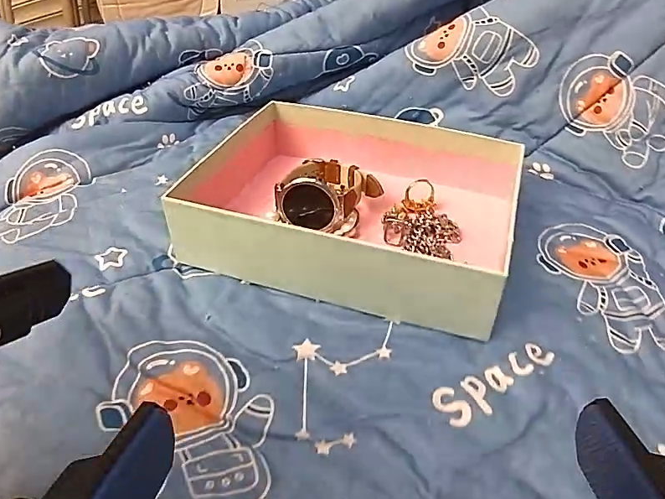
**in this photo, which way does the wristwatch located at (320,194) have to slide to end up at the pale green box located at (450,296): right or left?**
Right

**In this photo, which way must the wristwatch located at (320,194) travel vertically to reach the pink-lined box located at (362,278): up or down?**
Down

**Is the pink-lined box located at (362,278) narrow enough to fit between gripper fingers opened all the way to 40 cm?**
Yes

